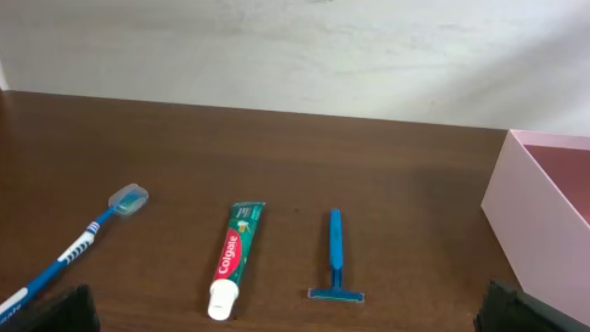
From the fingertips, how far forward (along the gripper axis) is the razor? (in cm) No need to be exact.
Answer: Approx. 18 centimeters
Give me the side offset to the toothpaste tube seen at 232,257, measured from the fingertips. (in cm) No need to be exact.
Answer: 5 centimeters left
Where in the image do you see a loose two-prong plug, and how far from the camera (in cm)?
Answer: Not in frame
